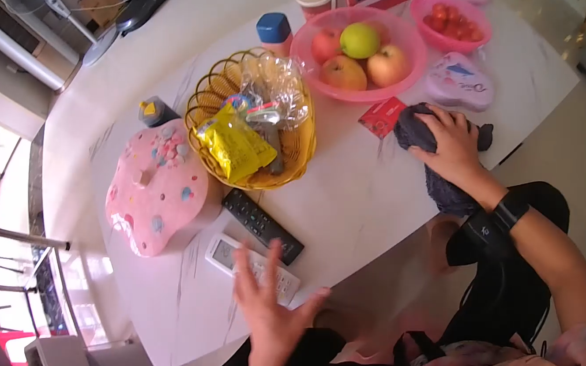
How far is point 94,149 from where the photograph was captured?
58.0 centimetres

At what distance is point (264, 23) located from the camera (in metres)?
0.43

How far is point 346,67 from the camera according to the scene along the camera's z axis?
0.40 meters

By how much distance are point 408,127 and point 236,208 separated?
291 mm

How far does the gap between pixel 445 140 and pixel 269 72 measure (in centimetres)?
27.2

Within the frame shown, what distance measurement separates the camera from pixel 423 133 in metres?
0.36

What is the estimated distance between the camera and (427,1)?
1.453ft

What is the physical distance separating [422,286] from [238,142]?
1.982 ft

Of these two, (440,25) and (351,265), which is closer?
(351,265)

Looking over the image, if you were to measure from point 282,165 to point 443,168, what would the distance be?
0.24 meters

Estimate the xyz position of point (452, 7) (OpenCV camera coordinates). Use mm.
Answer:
(343, -401, 434)

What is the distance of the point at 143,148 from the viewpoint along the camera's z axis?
1.376ft

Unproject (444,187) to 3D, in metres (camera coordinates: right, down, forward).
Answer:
(0.223, 0.005, 0.357)

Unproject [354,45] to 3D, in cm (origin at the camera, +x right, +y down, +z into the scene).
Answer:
(9.2, -21.5, 37.5)

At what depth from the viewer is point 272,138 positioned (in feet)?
1.39

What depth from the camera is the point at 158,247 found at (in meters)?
0.37

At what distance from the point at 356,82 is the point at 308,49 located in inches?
4.53

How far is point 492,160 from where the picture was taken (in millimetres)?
367

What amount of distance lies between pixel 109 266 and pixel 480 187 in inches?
27.30
